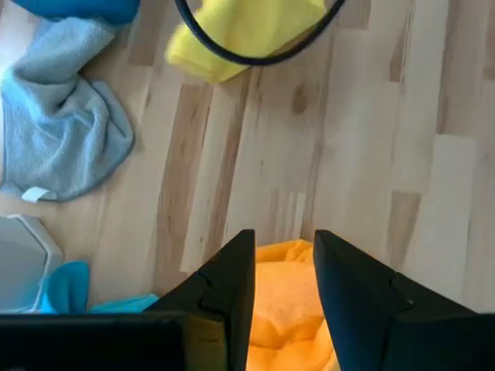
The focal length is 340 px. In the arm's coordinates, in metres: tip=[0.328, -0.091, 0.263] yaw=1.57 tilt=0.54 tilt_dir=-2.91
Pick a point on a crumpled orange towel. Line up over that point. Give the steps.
Crumpled orange towel: at (282, 298)
Going straight down, the gripper lands at: (303, 247)
Error right in the image: about -0.021 m
Error up in the image: about -0.048 m
Image right, in the arm's axes = (cos(yaw), sin(yaw)) = (cos(1.57), sin(1.57)) = (0.001, 1.000)
Image up, in the arm's axes = (-sin(yaw), cos(yaw)) = (-1.000, 0.001)
Move = error right * image right + error up * image up = -0.021 * (0.001, 1.000) + (-0.048) * (-1.000, 0.001) = (0.048, -0.021) m
Goal = tip + move = (0.328, -0.091) + (0.048, -0.021) = (0.376, -0.112) m
Distance to move = sqrt(0.048^2 + (-0.021)^2) = 0.052 m
Lined up already (within 0.02 m)? 0.052 >= 0.02, so no
